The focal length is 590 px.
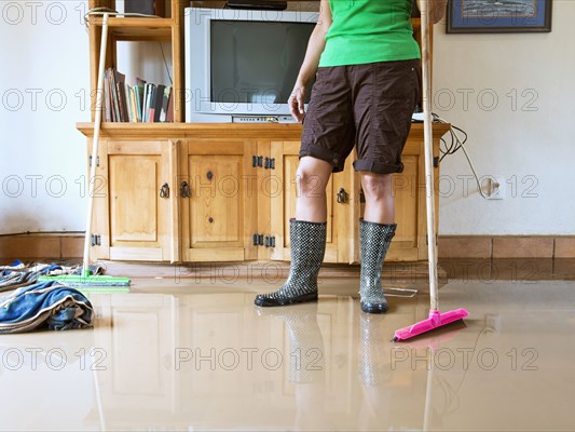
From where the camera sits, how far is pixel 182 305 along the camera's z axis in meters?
1.95

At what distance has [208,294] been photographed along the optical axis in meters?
2.13

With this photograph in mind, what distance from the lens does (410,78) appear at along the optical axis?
1837mm

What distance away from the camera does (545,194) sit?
120 inches

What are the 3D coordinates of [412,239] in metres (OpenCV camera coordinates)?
(0.51, 0.10, 2.45)

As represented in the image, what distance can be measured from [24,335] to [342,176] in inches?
53.3

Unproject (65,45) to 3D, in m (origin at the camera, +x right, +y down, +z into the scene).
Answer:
(-1.11, -0.85, 2.96)

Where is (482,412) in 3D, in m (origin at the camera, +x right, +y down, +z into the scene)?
(0.34, 0.35, 1.05)

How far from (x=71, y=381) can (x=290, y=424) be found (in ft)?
1.57

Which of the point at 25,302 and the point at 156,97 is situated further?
the point at 156,97

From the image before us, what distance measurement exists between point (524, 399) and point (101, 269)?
1.81m

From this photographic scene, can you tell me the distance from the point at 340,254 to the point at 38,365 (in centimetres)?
139

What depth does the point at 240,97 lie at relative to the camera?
255 cm

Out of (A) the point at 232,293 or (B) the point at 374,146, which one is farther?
(A) the point at 232,293

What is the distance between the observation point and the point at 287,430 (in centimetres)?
98

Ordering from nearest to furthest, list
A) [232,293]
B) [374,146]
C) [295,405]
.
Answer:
[295,405] → [374,146] → [232,293]

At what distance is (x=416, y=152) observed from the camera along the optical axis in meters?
2.44

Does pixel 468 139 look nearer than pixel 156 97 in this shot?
No

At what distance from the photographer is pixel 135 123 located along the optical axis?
2.40 m

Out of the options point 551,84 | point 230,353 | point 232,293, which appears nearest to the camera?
point 230,353

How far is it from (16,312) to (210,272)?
0.98 meters

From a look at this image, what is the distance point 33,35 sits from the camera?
9.71ft

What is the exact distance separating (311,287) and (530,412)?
1009 millimetres
